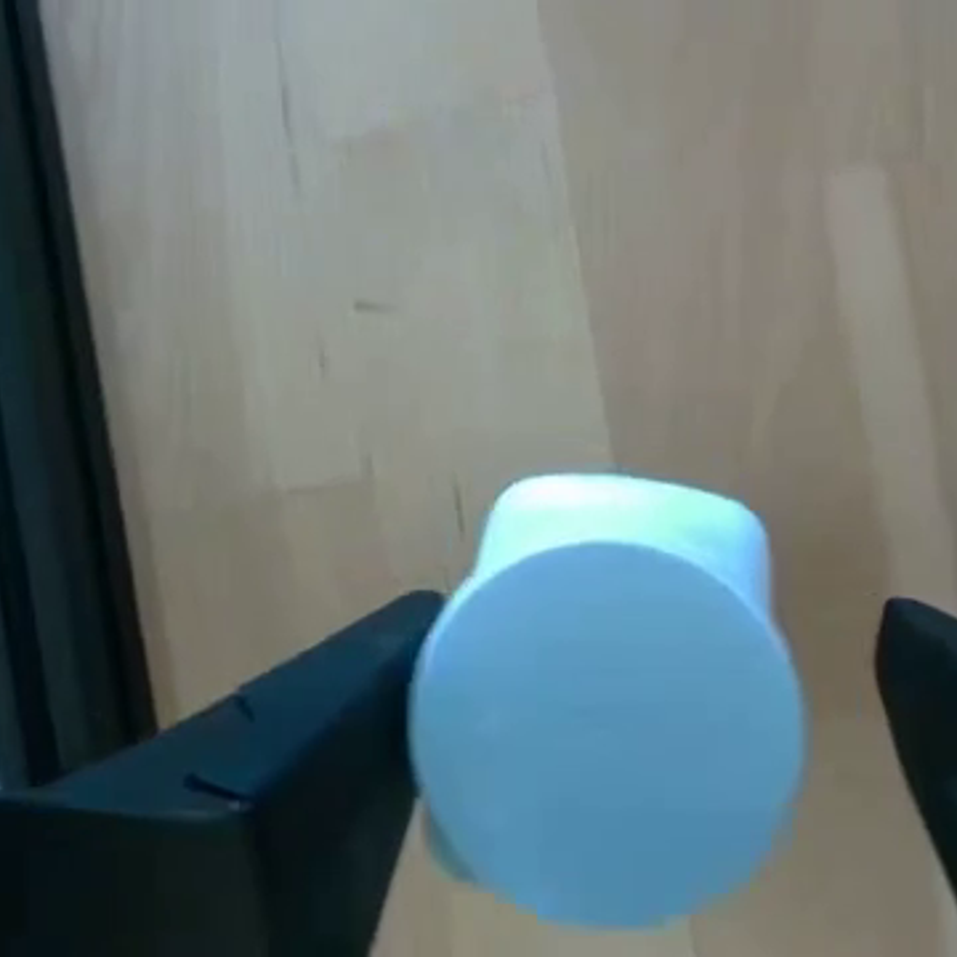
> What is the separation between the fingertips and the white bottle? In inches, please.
1.3 inches
